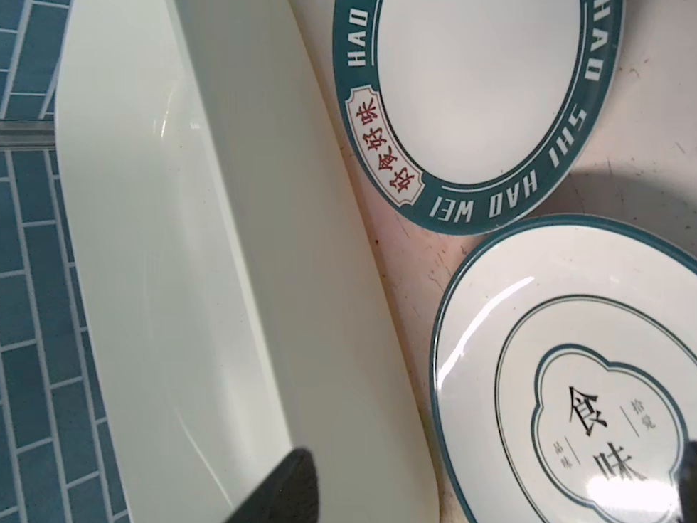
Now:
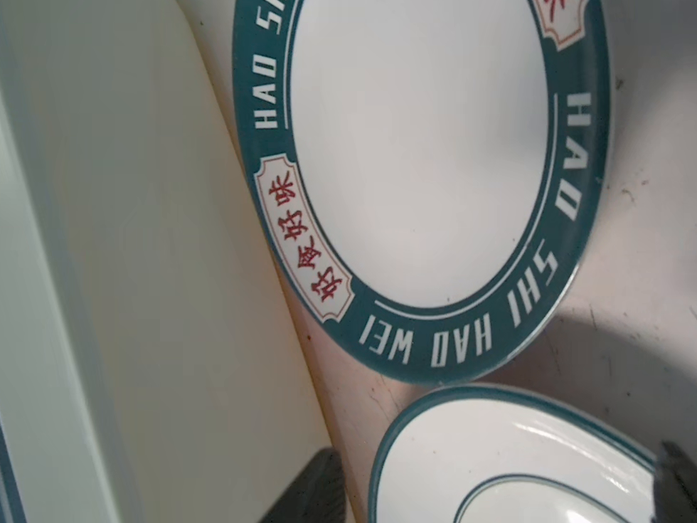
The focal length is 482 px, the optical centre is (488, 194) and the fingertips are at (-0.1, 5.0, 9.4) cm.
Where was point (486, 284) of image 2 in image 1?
[531, 151]
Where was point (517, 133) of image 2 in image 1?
[556, 40]
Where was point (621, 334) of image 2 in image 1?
[630, 174]
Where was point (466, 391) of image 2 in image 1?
[519, 226]
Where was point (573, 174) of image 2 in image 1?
[597, 52]
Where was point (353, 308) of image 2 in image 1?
[424, 194]
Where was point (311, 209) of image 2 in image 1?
[389, 126]
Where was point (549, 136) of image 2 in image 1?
[580, 33]
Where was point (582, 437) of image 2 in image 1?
[607, 239]
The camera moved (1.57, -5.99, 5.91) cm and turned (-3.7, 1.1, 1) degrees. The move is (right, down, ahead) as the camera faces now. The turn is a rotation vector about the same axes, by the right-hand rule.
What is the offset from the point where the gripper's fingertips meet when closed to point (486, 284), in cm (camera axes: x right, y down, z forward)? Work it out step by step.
Match in image 1: (531, 151)
Lens distortion: small
Corrected for the turn = (531, 151) rotated by (3.7, -1.1, -1) degrees = (521, 119)
Disparity in y = 119 - 284 = -165 px
Pixels from centre = 119 - 194 = -75 px
Depth = (focal length * move down - pixels from centre * move ahead) / disparity = (482 * (-5.99) - (-75) * 5.91) / (-165) = (-2887.18 - (-443.25)) / (-165) = -2443.93 / (-165) = 14.8 cm
Right of the camera ≈ -0.1 cm
Down from the camera ≈ 2.6 cm
From the fingertips = (right, down, depth) - fingertips = (-0.1, 2.6, 14.8) - (-0.1, 5.0, 9.4) = (0.0, -2.4, 5.4) cm
Between the fingers? no
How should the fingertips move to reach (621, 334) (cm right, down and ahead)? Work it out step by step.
Match in image 1: (630, 174)
Lens distortion: small
Corrected for the turn = (630, 174) rotated by (3.7, -1.1, -1) degrees = (620, 140)
Disparity in y = 140 - 334 = -194 px
Pixels from centre = 140 - 194 = -54 px
Depth = (focal length * move down - pixels from centre * move ahead) / disparity = (482 * (-5.99) - (-54) * 5.91) / (-194) = (-2887.18 - (-319.14)) / (-194) = -2568.04 / (-194) = 13.2 cm
Right of the camera ≈ 3.6 cm
Down from the camera ≈ 3.6 cm
From the fingertips = (right, down, depth) - fingertips = (3.6, 3.6, 13.2) - (-0.1, 5.0, 9.4) = (3.7, -1.4, 3.8) cm
Between the fingers? no
